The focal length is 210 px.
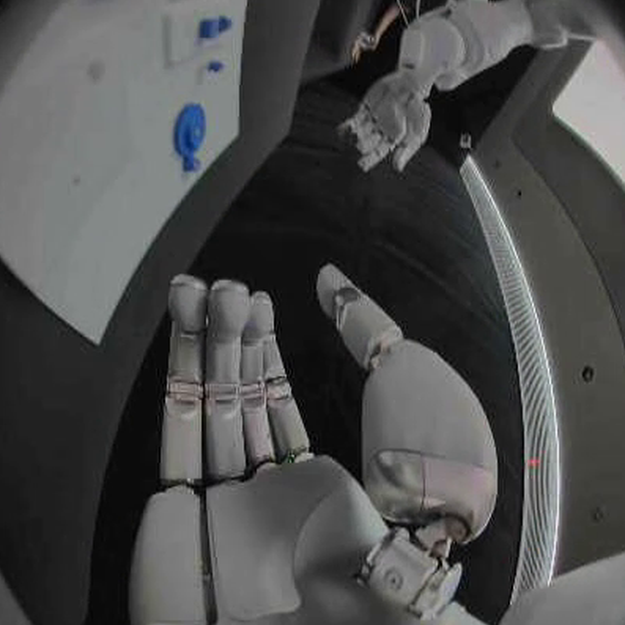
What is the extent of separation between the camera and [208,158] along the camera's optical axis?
310mm

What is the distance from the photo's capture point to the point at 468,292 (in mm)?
1186

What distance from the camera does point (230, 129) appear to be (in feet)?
1.11

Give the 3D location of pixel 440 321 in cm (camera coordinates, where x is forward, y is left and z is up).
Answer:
(94.1, -63.7, -2.9)

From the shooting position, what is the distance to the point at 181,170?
253 millimetres

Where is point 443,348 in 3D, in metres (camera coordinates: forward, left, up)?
(0.923, -0.650, -0.134)

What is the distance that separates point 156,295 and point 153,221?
10.9 cm

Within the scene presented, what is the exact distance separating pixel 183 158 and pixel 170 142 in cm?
4.0

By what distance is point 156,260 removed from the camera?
271mm

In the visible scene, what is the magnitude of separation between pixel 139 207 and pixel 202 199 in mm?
170

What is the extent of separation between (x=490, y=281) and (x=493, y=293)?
0.11 m

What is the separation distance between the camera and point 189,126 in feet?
0.70

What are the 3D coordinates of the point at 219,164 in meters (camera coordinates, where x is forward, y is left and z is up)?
(0.364, 0.184, 0.240)

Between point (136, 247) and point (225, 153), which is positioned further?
point (225, 153)

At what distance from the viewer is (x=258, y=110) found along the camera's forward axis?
42.1cm

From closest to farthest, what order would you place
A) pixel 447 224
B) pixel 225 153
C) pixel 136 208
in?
pixel 136 208 < pixel 225 153 < pixel 447 224

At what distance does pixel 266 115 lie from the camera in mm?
475

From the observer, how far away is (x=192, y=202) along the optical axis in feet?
1.06

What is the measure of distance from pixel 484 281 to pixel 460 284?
1.314 feet

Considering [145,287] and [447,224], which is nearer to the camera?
[145,287]

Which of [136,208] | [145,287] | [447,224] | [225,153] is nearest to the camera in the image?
[136,208]

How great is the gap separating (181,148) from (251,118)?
0.26 m

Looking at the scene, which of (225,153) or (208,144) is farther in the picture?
(225,153)
